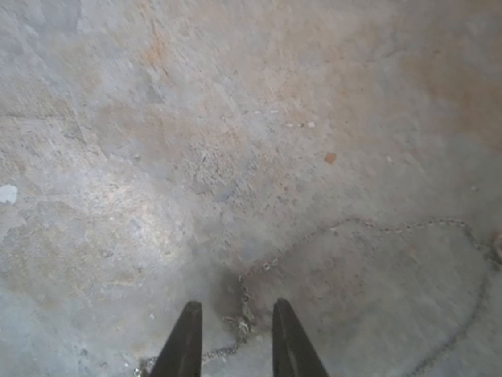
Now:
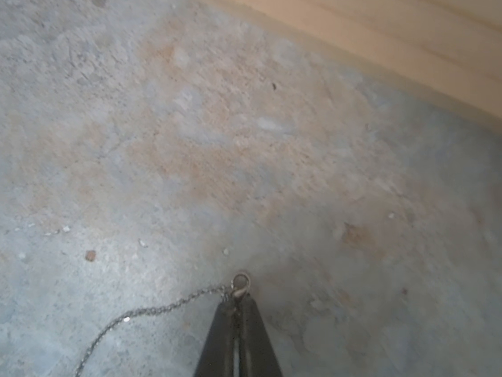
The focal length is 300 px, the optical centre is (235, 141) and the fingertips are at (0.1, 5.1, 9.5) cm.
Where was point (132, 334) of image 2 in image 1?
[353, 244]
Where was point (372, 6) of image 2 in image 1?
out of view
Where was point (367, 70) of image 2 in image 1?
out of view
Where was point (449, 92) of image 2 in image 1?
out of view
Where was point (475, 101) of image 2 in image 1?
out of view
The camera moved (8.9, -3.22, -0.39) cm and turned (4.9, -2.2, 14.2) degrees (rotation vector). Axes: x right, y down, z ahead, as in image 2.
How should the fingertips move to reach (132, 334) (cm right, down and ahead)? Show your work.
Same point in image 1: (353, 244)
Lens distortion: small
With the camera's turn undone = (353, 244) rotated by (-4.9, 2.2, -14.2) degrees = (396, 240)
Shift in x = 396 - 132 = 264 px
Pixels from centre = 396 - 235 = 161 px
Depth = (focal length * move right - pixels from centre * move ahead) / shift = (300 * 8.9 - 161 * (-0.39)) / 264 = (2670 - (-62.79)) / 264 = 2732.79 / 264 = 10.4 cm
Right of the camera: about -3.5 cm
Down from the camera: about 6.3 cm
From the fingertips = (right, down, depth) - fingertips = (-3.5, 6.3, 10.4) - (0.1, 5.1, 9.5) = (-3.6, 1.2, 0.9) cm
Would closing now pinch that exact spot? maybe
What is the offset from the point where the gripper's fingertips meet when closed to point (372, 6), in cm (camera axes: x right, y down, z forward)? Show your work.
Same point in image 1: out of view, so can't triangulate
Depth by eye: about 8.3 cm
Right of the camera: about 3.8 cm
Down from the camera: about -3.5 cm
From the fingertips = (right, down, depth) - fingertips = (3.8, -3.5, 8.3) - (0.1, 5.1, 9.5) = (3.7, -8.6, -1.2) cm
Would closing now pinch that exact spot? no
